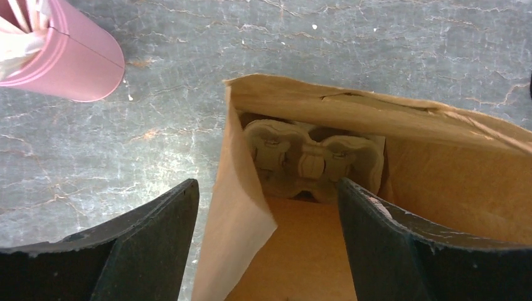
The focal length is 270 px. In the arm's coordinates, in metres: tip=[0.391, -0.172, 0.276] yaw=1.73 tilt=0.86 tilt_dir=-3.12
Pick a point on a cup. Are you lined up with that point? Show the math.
Cup: pixel (74, 71)
Where the gripper would land if lowered straight down: (241, 157)
Error right in the picture ≈ -0.174 m
Error up in the picture ≈ 0.097 m
Picture right, in the arm's axes = (cos(yaw), sin(yaw)) = (cos(1.73), sin(1.73)) = (-0.159, 0.987)
Picture up, in the arm's axes = (-sin(yaw), cos(yaw)) = (-0.987, -0.159)
Move = error right × picture right + error up × picture up = -0.174 × (-0.159, 0.987) + 0.097 × (-0.987, -0.159) = (-0.068, -0.187) m
Target = tip + move = (0.391, -0.172) + (-0.068, -0.187) = (0.323, -0.359) m
Distance to move = √((-0.068)² + (-0.187)²) = 0.199 m
Lined up (within 0.02 m)? 0.199 ≥ 0.02, so no
